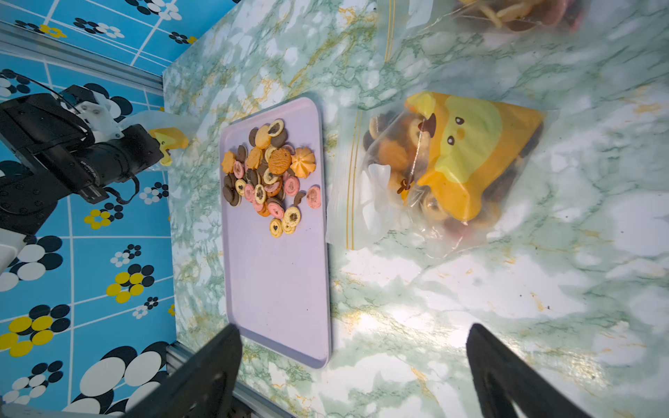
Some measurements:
Sliding the ziploc bag at [447, 147] straight sideways out of the frame, which way is the shorter trip, right or left?
right
For a narrow frame that holds only half the photo, right or left, which half should go in so the part of the ziploc bag at [447, 147] is excluded?
left
